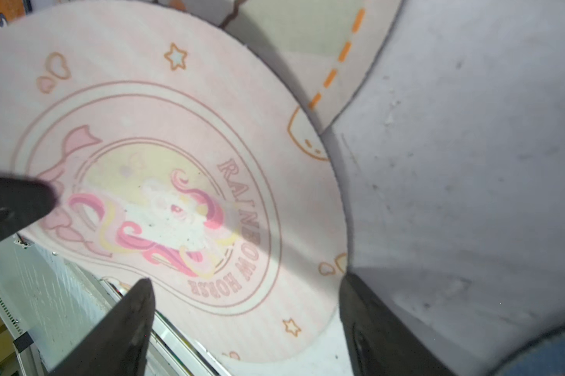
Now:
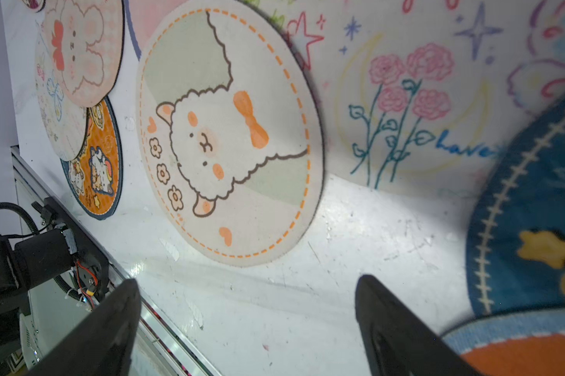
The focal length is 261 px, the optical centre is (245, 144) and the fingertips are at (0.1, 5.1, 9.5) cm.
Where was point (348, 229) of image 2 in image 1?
[440, 102]
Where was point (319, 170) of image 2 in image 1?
out of view
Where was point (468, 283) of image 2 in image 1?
out of view
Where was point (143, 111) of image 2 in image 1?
out of view
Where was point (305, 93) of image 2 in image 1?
out of view
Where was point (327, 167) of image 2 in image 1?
out of view
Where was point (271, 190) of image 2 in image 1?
[278, 33]
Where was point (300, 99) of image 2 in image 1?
out of view
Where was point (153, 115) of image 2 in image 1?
out of view
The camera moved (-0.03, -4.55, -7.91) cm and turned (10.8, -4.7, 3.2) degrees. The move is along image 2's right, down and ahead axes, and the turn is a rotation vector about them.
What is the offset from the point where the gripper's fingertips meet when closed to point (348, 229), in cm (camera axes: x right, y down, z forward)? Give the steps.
Match in image 1: (440, 102)
Lens distortion: small
Corrected for the turn = (440, 102) rotated by (-10.8, 4.7, -3.2) degrees = (470, 138)
Parallax in x = 470 - 348 = 122 px
Pixels from centre = 470 - 245 = 225 px
Depth = (focal length * move right - pixels from centre * move ahead) / parallax = (261 * (-0.03) - 225 * (-7.91)) / 122 = (-7.83 - (-1779.75)) / 122 = 1771.92 / 122 = 14.5 cm
Right of the camera ~ 5.7 cm
Down from the camera ~ 4.4 cm
Offset = (right, down, depth) - fingertips = (5.7, 4.4, 14.5) - (0.1, 5.1, 9.5) = (5.6, -0.7, 5.0) cm
Would closing now pinch that exact spot? no
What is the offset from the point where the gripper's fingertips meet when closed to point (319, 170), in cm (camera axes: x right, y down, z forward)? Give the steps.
Match in image 1: out of view, so can't triangulate
Estimated depth ~ 14.6 cm
Right of the camera = (x - centre x) * depth / focal length = (319 - 245) * 14.6 / 261 = 4.1 cm
Down from the camera = (y - centre y) * depth / focal length = (170 - 144) * 14.6 / 261 = 1.5 cm
Offset = (right, down, depth) - fingertips = (4.1, 1.5, 14.6) - (0.1, 5.1, 9.5) = (4.0, -3.6, 5.1) cm
Would closing now pinch that exact spot? no
